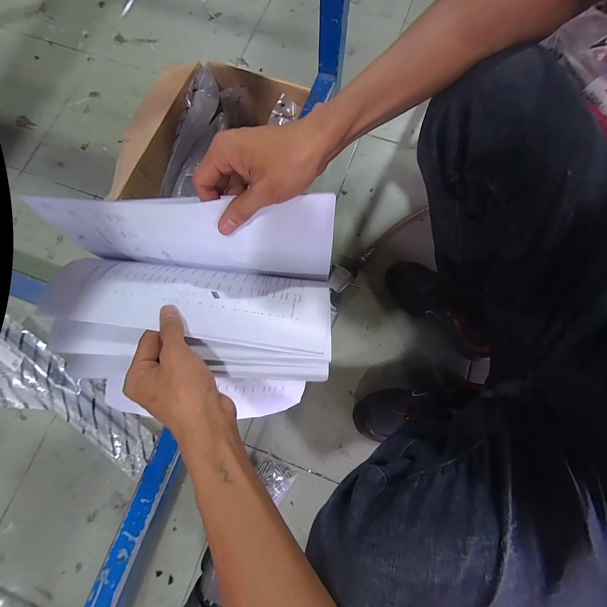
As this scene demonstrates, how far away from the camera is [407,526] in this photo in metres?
0.173

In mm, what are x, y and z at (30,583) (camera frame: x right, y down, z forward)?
(-506, 520, 483)

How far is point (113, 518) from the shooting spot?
504mm

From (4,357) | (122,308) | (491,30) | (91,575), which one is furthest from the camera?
(4,357)

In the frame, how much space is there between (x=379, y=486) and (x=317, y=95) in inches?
23.37

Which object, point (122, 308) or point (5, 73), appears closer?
point (122, 308)

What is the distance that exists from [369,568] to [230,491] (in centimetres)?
9.6

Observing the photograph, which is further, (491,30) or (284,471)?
(284,471)

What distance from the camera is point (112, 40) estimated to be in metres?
0.738

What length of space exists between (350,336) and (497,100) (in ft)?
1.464

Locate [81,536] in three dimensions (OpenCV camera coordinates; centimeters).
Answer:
(-42.9, 45.0, 50.2)

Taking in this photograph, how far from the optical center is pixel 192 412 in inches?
7.83

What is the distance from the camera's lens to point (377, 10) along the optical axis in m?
0.744

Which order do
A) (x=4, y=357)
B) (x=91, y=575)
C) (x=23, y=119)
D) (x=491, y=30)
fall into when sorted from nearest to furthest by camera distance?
1. (x=491, y=30)
2. (x=91, y=575)
3. (x=4, y=357)
4. (x=23, y=119)

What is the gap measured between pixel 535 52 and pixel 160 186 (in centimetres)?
58.7

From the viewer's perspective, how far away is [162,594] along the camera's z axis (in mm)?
480

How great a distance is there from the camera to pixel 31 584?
0.482 m

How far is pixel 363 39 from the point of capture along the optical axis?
72.0 centimetres

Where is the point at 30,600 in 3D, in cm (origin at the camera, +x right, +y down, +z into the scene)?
(-50.0, 54.3, 47.7)

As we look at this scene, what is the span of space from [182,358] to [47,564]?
64.6 centimetres

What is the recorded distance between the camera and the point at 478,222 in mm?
273

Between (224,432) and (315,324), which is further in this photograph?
(315,324)

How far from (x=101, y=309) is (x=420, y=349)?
0.558 metres
